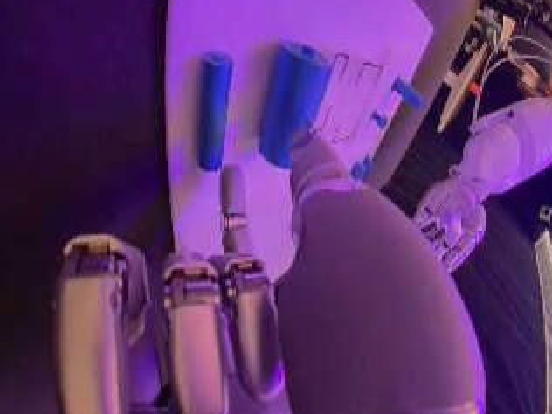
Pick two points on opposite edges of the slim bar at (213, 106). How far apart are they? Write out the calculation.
Actual size ≈ 5.2 cm
Edge pixels: (210, 170), (217, 55)
Apparent size = √((217 - 210)² + (170 - 55)²) = 115 px
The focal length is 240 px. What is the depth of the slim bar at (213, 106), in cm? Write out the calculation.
Distance from the camera = focal length · actual size / apparent size = 240 · 5.2 / 115 = 10.9 cm
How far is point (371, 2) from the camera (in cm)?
15.0
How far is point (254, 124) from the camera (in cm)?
15.1
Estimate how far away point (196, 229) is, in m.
0.169
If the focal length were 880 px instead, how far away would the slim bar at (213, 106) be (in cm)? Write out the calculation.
Distance from the camera = focal length · actual size / apparent size = 880 · 5.2 / 115 = 39.8 cm
